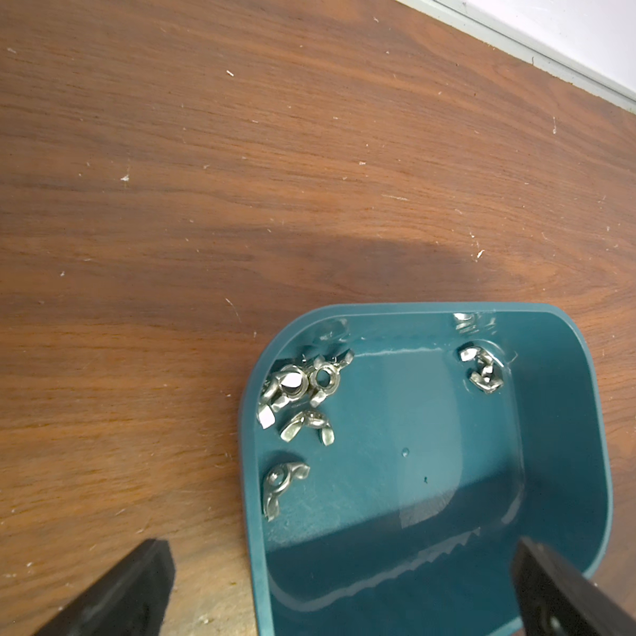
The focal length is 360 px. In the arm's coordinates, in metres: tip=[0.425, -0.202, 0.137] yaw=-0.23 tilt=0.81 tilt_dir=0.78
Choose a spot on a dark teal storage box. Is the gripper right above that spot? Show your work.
Dark teal storage box: pixel (452, 469)
Going straight down, the gripper lands at: (235, 481)
Gap right in the picture ~ 0.156 m
Gap up in the picture ~ -0.003 m
Picture right, in the arm's axes = (cos(yaw), sin(yaw)) = (cos(-0.23), sin(-0.23)) = (0.974, -0.228)
Picture up, in the arm's axes = (-sin(yaw), cos(yaw)) = (0.228, 0.974)
Move = gap right * picture right + gap up * picture up = 0.156 * (0.974, -0.228) + (-0.003) * (0.228, 0.974) = (0.151, -0.038) m
New position = tip + move = (0.425, -0.202) + (0.151, -0.038) = (0.576, -0.240) m
Distance to move = sqrt(0.151**2 + (-0.038)**2) = 0.156 m
Lined up (within 0.02 m)? 0.156 >= 0.02, so no
